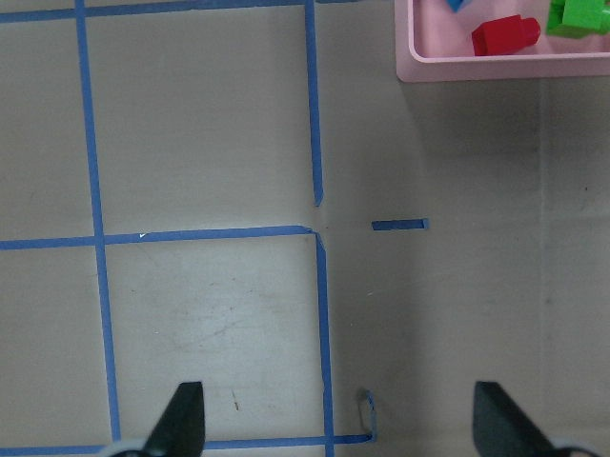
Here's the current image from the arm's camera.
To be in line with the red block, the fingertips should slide 18.1 centimeters right.
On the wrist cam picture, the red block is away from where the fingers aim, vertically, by 21.8 centimeters up.
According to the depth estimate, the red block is 43.0 centimeters from the camera.
